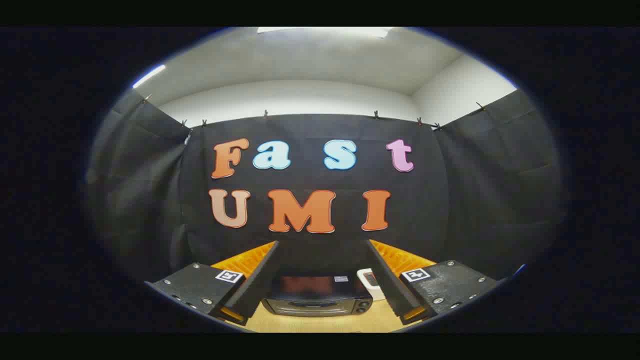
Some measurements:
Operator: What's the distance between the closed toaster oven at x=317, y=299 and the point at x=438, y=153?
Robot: 1421 mm
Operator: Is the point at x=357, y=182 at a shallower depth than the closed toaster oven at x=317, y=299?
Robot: No
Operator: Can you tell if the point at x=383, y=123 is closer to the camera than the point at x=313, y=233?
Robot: No
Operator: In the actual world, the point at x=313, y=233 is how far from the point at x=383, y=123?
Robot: 1031 mm
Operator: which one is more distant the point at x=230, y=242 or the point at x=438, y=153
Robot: The point at x=438, y=153
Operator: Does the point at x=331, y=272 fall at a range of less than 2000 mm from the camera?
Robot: Yes
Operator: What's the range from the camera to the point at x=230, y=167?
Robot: 977 mm
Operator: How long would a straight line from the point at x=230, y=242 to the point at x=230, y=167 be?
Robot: 587 mm
